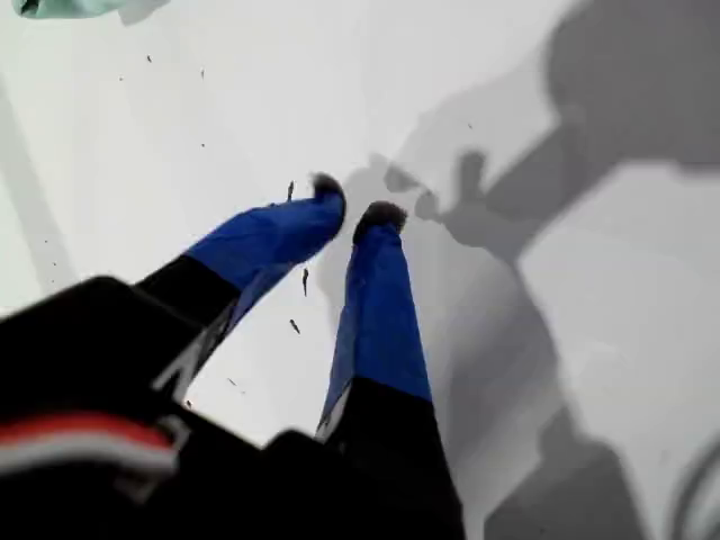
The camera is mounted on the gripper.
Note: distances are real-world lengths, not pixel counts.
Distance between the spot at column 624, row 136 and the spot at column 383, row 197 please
3.0 inches
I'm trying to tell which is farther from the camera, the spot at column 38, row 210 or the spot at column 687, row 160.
the spot at column 38, row 210
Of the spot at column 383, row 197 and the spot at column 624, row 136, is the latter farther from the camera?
no
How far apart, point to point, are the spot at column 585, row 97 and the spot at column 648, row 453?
3.9 inches
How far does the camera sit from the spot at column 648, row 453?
6.1 inches
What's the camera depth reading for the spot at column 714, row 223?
5.4 inches
